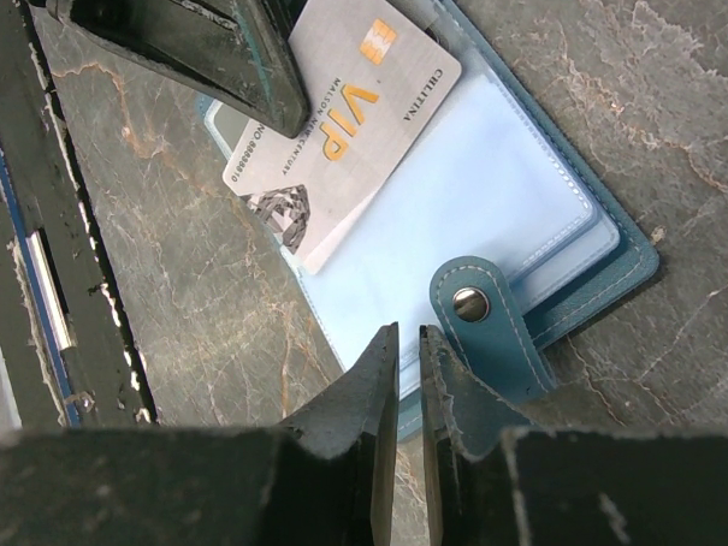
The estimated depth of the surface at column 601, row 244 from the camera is 123 mm.
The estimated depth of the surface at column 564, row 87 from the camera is 139 mm.
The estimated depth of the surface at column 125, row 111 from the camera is 257 mm.
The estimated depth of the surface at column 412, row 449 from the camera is 171 mm.
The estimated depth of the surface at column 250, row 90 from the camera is 172 mm.
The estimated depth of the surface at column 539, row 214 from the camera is 130 mm.
